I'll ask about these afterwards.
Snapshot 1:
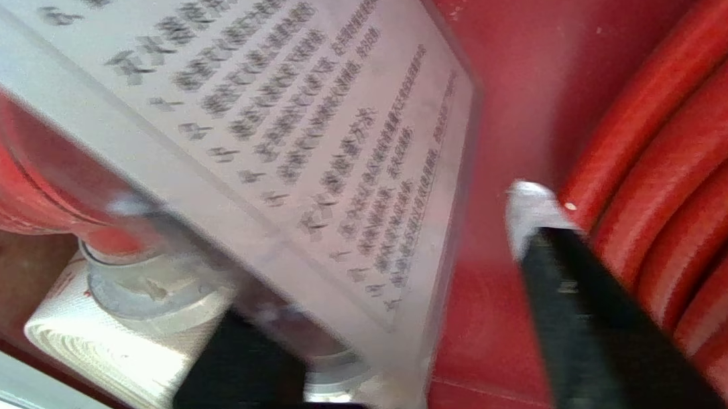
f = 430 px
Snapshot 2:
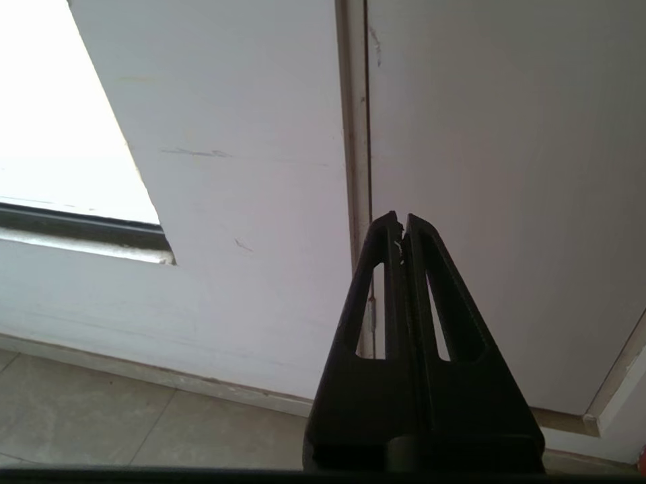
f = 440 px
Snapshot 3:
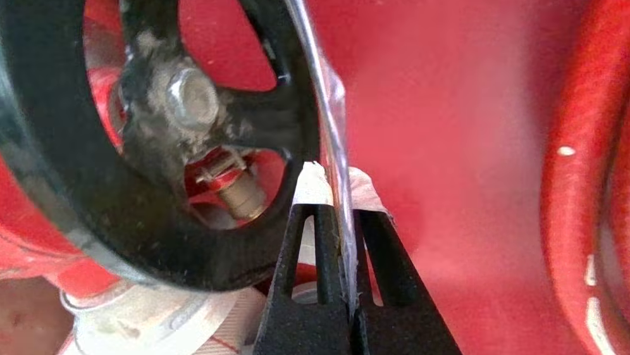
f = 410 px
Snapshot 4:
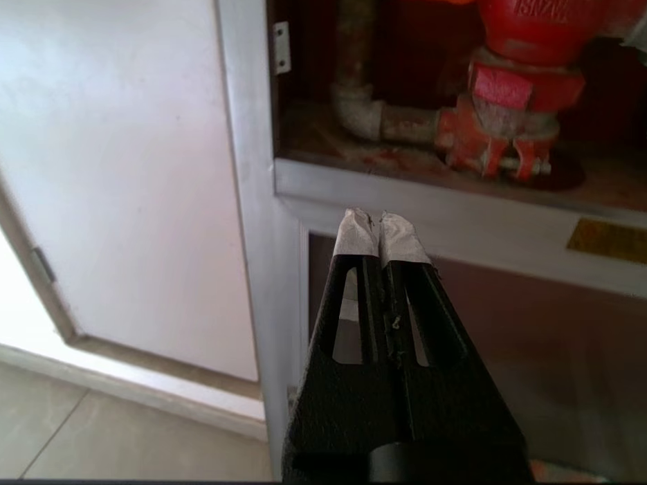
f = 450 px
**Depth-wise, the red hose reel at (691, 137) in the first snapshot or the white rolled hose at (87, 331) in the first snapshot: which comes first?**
the red hose reel

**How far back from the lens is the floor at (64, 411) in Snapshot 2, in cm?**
133.8 centimeters

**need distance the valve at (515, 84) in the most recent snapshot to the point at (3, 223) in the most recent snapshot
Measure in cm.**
98.7 centimeters

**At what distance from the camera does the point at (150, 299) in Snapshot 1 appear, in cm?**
21.9 centimeters

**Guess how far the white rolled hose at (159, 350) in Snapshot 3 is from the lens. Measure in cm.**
18.9 centimeters

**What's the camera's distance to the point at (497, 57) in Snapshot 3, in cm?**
16.2 centimeters

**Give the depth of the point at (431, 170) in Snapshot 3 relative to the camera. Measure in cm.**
21.0 centimeters

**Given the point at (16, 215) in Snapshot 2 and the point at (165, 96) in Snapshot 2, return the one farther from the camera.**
the point at (16, 215) in Snapshot 2

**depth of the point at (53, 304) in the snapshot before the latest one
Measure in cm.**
32.4 centimeters

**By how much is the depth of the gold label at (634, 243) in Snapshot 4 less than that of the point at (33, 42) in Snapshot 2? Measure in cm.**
44.7 centimeters

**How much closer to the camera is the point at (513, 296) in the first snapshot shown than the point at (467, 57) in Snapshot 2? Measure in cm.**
23.3 centimeters

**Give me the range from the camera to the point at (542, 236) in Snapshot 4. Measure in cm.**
36.9 centimeters

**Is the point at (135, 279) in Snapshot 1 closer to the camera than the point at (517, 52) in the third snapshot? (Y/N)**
N

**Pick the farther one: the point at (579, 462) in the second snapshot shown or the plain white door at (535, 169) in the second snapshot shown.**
the point at (579, 462) in the second snapshot shown

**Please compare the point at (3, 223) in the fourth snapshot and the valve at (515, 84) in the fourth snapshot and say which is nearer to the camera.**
the valve at (515, 84) in the fourth snapshot

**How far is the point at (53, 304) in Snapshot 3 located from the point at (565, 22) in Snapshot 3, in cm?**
38.1 centimeters

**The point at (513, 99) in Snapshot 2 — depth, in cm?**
56.6 centimeters

